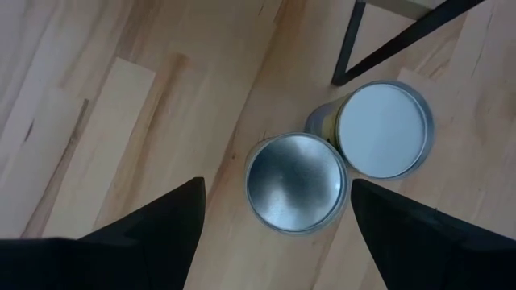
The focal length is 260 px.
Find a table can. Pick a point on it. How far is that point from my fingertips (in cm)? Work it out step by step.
Where the fingertips would meet: at (283, 193), depth ≈ 11.0 cm
Table can: at (294, 181), depth ≈ 17.4 cm
Forward = object depth - fingertip depth = 17.4 - 11.0 = 6.4 cm
Right of the fingertips ≈ 1.3 cm
Down from the fingertips ≈ 0.4 cm
Total distance = √(forward² + right² + down²) = √(6.4² + 1.3² + 0.4²) = 6.5 cm
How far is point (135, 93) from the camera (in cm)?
25.7
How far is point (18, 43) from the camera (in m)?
0.250
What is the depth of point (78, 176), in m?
0.254
